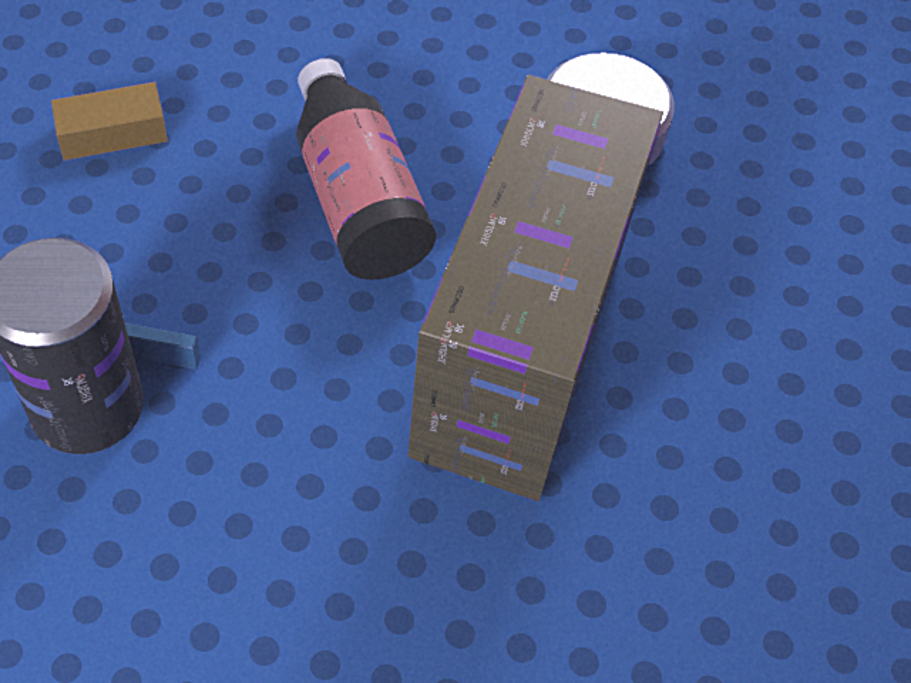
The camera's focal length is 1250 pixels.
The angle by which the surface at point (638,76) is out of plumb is 90 degrees.
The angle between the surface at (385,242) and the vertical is 0 degrees.
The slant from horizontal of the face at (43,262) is 0 degrees.
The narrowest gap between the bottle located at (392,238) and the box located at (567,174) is 0.03 metres.
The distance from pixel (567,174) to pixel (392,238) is 0.13 metres.
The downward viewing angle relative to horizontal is 57 degrees.
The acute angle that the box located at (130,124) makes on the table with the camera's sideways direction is 17 degrees.
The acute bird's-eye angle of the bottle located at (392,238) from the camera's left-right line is 70 degrees.
